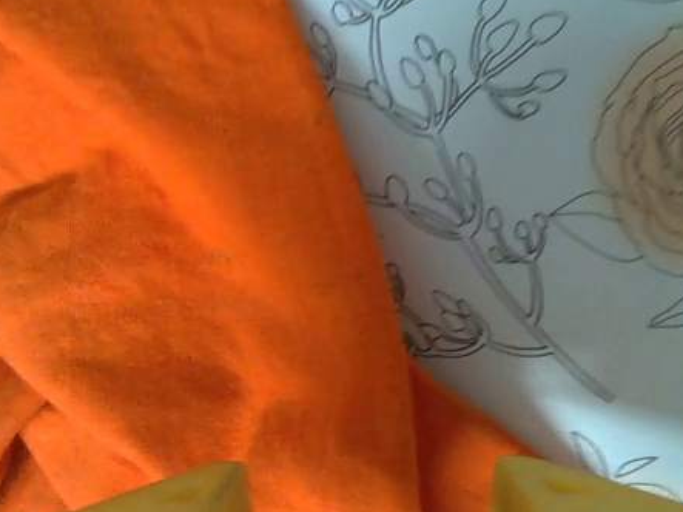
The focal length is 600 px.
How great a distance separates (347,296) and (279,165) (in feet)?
0.089

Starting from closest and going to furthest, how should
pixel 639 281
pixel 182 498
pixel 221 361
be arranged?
pixel 182 498, pixel 639 281, pixel 221 361

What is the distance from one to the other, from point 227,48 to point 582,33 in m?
0.062

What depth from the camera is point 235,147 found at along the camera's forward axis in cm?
11.2

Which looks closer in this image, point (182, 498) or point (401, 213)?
point (182, 498)

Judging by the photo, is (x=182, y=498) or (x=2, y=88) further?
(x=2, y=88)

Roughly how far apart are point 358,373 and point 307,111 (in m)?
0.049

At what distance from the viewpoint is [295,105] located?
0.111 meters

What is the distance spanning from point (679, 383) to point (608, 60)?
5.5 cm

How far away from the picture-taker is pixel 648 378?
10.1 cm

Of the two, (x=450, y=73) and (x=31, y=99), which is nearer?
(x=450, y=73)

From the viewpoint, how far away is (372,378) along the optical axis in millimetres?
110

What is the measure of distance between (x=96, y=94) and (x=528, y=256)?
0.285 ft

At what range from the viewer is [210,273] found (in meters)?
0.119

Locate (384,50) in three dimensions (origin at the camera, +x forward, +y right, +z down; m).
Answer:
(0.108, 0.008, -0.037)

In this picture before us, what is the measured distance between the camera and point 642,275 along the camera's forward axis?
0.323 ft

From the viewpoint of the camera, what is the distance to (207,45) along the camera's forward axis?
0.113m

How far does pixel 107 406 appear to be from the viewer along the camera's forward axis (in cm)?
12.3

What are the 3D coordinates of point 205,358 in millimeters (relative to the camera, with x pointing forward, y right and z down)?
(121, -27, 20)

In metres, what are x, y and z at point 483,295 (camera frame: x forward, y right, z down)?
(0.110, 0.026, 0.007)

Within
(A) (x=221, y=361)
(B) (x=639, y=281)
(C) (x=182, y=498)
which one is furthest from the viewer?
(A) (x=221, y=361)

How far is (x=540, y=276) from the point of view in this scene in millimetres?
105

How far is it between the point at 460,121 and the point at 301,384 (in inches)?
2.21
